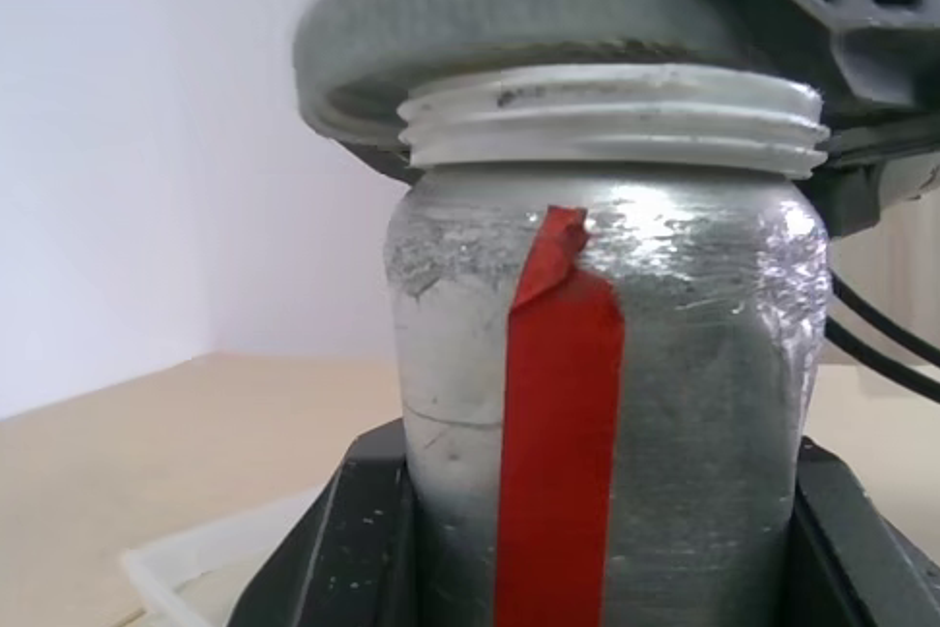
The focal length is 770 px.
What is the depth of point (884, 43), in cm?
6.6
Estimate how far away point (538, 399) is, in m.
0.06
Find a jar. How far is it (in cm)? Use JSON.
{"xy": [610, 488], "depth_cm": 6.3}
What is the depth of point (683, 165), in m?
0.06
